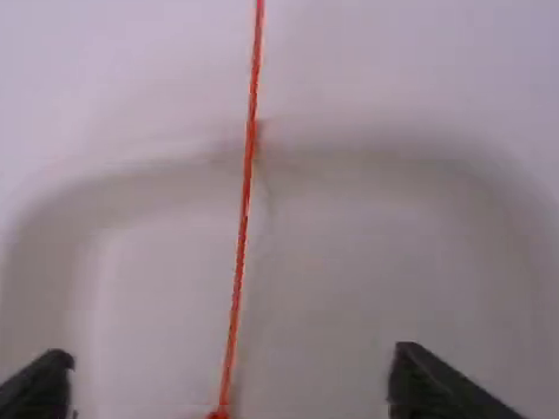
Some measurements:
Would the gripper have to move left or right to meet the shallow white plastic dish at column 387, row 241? That's right.
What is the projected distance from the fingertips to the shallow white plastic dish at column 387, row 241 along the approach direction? It's 74 millimeters.
